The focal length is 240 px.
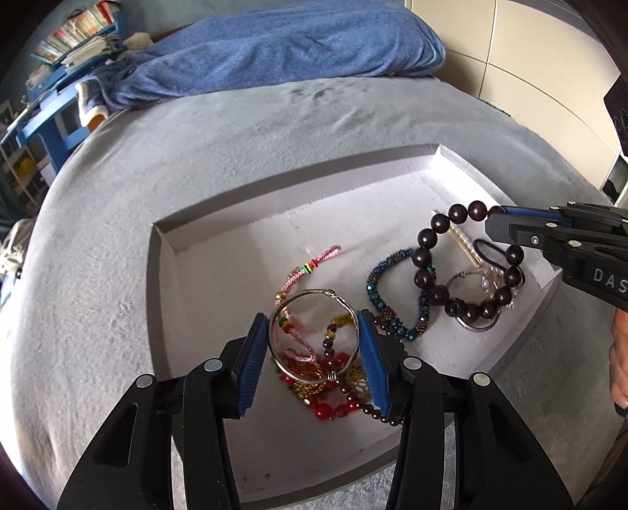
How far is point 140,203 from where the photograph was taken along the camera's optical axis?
0.226m

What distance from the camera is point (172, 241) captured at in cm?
16.8

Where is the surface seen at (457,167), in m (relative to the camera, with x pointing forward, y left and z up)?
(0.210, -0.152, 0.097)

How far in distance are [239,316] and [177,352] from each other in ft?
0.152

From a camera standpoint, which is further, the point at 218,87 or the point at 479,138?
the point at 218,87

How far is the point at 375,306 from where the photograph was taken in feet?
0.481

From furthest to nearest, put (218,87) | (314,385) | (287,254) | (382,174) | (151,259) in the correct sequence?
(218,87) → (382,174) → (287,254) → (151,259) → (314,385)

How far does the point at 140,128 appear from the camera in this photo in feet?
1.335

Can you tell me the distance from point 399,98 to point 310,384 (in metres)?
0.596

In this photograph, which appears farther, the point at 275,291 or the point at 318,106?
the point at 318,106

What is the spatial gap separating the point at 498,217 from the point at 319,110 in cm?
36.1

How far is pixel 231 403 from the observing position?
63mm

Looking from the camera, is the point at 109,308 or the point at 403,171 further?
the point at 403,171

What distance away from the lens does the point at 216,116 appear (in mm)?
378

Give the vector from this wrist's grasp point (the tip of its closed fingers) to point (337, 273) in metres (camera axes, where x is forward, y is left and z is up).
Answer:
(0.034, -0.016, 0.025)

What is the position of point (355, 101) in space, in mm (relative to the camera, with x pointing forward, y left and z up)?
(415, -86, 326)

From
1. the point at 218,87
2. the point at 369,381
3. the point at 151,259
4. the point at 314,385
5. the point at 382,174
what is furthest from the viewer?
the point at 218,87

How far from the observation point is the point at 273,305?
0.494 ft

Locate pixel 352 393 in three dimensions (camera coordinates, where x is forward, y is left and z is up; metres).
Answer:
(0.109, -0.020, -0.069)

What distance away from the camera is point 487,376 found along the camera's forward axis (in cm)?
6.2

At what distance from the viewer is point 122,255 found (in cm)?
18.0

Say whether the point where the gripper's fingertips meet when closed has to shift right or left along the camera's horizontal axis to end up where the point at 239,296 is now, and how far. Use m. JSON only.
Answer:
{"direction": "left", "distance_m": 0.049}

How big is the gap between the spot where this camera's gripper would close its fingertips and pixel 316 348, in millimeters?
17

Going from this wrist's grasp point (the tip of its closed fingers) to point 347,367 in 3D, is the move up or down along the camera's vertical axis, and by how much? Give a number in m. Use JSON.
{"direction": "down", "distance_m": 0.021}

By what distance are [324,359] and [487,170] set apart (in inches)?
13.26

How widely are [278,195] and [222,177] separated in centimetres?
10.4

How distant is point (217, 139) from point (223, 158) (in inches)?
2.74
